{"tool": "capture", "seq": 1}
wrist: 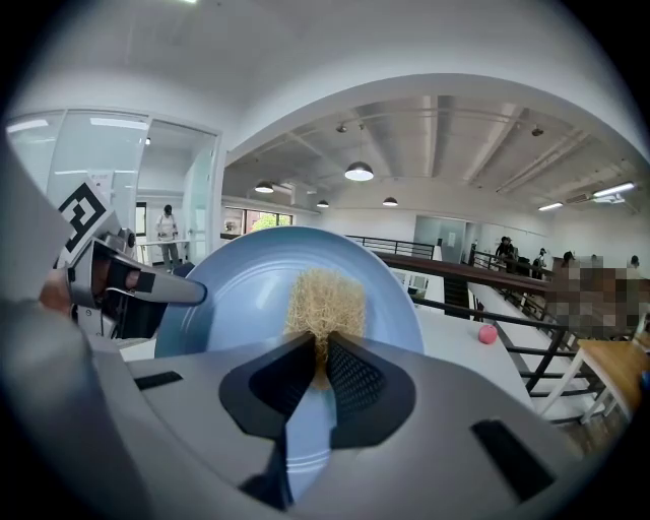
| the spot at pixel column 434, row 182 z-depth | 4.8 m |
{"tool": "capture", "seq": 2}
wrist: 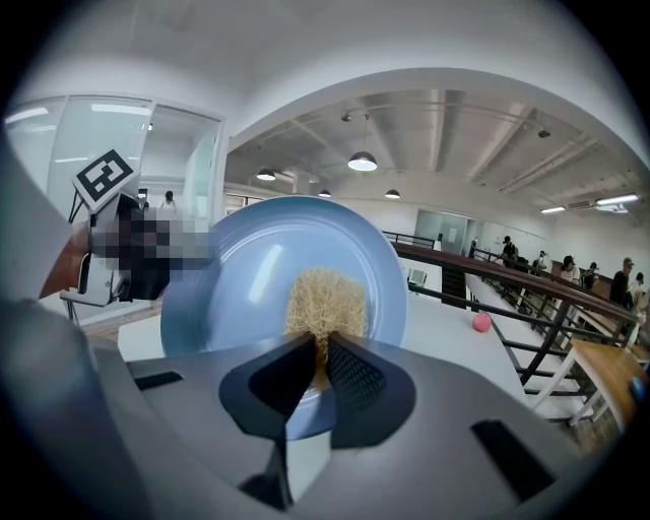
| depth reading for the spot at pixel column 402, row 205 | 5.7 m |
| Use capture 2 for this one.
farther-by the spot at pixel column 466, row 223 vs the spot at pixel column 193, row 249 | 4.4 m |
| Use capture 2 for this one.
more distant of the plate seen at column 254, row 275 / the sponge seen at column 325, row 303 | the plate |
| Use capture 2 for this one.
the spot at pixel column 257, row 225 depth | 0.2 m |
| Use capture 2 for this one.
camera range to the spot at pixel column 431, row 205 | 5.1 m |
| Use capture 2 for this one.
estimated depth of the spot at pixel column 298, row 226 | 0.2 m |
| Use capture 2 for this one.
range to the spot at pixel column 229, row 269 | 0.2 m |
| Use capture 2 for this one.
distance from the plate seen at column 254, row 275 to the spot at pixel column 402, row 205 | 6.7 m |
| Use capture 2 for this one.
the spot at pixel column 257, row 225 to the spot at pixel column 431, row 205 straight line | 6.7 m |
